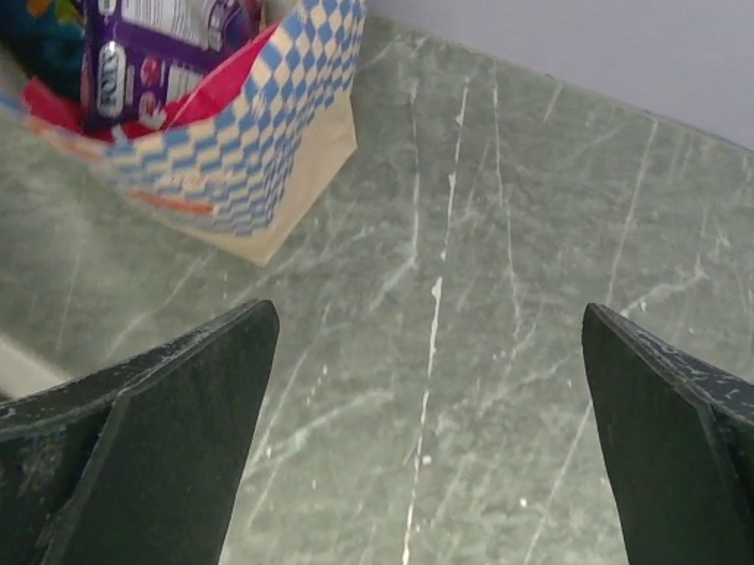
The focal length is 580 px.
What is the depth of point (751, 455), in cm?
6.9
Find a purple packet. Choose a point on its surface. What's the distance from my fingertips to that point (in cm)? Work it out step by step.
Where the fingertips would meet: at (455, 320), depth ≈ 14.9 cm
Purple packet: at (161, 24), depth ≈ 37.5 cm
Forward = object depth − fingertip depth = 37.5 − 14.9 = 22.6 cm
Right of the fingertips ≈ -19.2 cm
Down from the fingertips ≈ -16.7 cm
Straight-line distance = √(forward² + right² + down²) = √(22.6² + (-19.2)² + (-16.7)²) = 34.0 cm
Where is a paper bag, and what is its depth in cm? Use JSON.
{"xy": [233, 179], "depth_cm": 31.9}
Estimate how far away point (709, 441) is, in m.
0.078
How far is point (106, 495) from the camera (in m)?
0.077
